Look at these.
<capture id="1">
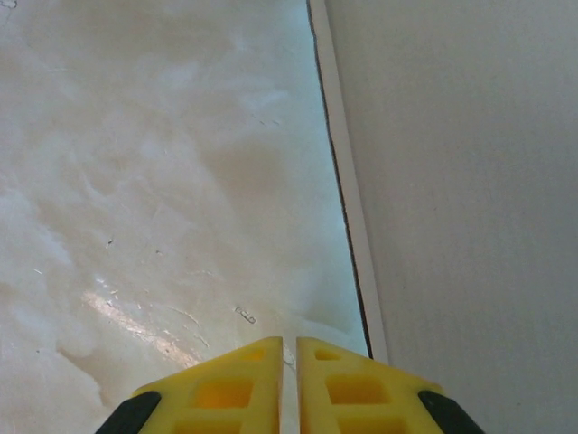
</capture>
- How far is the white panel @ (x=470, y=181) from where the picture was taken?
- 10.6 centimeters.
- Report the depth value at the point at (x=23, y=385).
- 11.4 centimeters.
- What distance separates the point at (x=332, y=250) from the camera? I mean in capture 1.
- 10.8 centimeters.
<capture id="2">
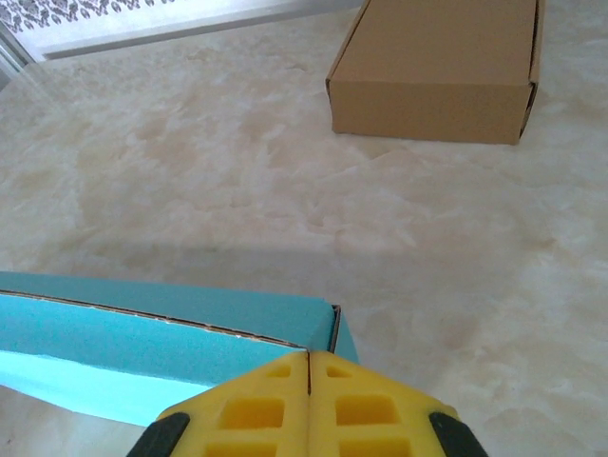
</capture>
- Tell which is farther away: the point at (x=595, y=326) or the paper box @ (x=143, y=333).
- The point at (x=595, y=326).
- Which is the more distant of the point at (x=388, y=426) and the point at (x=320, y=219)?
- The point at (x=320, y=219).
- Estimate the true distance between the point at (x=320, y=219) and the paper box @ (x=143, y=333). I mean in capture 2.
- 19.3 centimeters.
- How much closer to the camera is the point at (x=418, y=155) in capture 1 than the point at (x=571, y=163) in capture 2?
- 15.5 centimeters.
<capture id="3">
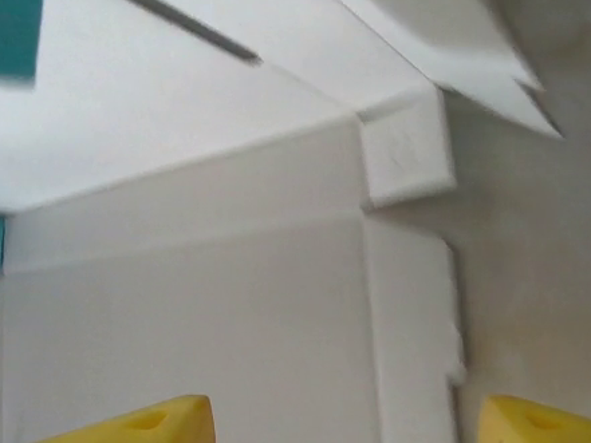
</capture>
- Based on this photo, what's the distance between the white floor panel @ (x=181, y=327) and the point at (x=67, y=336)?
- 6.7 centimeters.
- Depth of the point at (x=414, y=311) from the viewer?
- 14.0 centimeters.
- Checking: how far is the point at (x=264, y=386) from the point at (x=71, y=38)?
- 11.0 centimeters.
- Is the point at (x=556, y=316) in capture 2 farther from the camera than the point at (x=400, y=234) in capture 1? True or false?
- True.
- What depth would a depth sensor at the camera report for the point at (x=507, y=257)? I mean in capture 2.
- 23.6 centimeters.
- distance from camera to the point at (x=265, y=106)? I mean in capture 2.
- 39.2 centimeters.
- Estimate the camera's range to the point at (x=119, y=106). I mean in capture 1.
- 11.8 centimeters.
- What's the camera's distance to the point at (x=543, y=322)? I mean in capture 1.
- 10.2 centimeters.
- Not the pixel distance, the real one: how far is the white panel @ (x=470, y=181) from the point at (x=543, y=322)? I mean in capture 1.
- 4.6 centimeters.
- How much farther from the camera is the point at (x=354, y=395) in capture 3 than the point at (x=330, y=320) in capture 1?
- 4.2 centimeters.
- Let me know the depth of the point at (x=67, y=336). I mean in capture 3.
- 22.6 centimeters.
